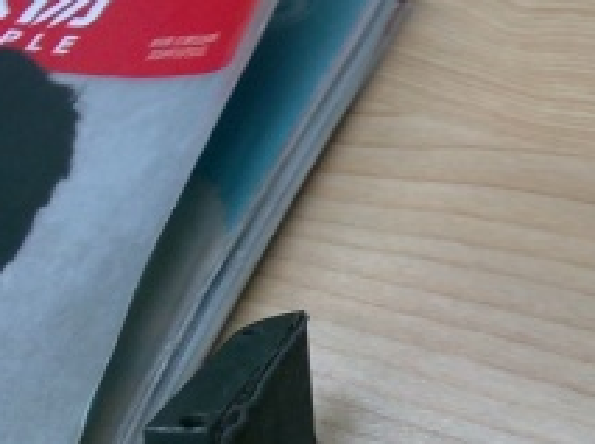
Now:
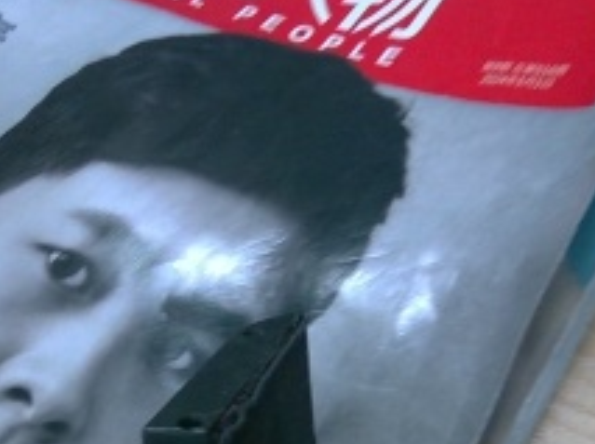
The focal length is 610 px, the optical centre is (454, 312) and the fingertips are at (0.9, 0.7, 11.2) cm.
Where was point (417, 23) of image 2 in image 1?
[95, 11]
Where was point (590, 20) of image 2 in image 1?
out of view
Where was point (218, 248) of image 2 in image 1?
out of view
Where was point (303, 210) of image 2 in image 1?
out of view
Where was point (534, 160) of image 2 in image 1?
[183, 124]
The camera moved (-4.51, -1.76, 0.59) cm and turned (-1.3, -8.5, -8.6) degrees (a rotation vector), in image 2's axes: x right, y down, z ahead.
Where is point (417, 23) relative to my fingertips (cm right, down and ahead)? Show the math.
Same point in image 1: (95, 11)
Lens distortion: small
Corrected for the turn = (95, 11) rotated by (1.3, 8.5, 8.6) degrees = (250, -27)
Disparity in x = 250 - 417 = -167 px
Pixels from centre = 250 - 454 = -204 px
Depth = (focal length * move right - pixels from centre * move ahead) / disparity = (610 * (-4.51) - (-204) * 0.59) / (-167) = (-2751.1 - (-120.36)) / (-167) = -2630.74 / (-167) = 15.8 cm
Right of the camera = (x - centre x) * depth / focal length = (417 - 454) * 15.8 / 610 = -1.0 cm
Down from the camera = (y - centre y) * depth / focal length = (23 - 312) * 15.8 / 610 = -7.5 cm
From the fingertips = (right, down, depth) - fingertips = (-1.0, -7.5, 15.8) - (0.9, 0.7, 11.2) = (-1.9, -8.2, 4.6) cm
Would closing now pinch that exact spot? no
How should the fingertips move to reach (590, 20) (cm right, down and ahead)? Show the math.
Same point in image 1: out of view, so can't triangulate
Depth by eye: about 15.0 cm
Right of the camera = (x - centre x) * depth / focal length = (590 - 454) * 15.0 / 610 = 3.3 cm
Down from the camera = (y - centre y) * depth / focal length = (20 - 312) * 15.0 / 610 = -7.2 cm
From the fingertips = (right, down, depth) - fingertips = (3.3, -7.2, 15.0) - (0.9, 0.7, 11.2) = (2.4, -7.9, 3.8) cm
Would closing now pinch that exact spot? no
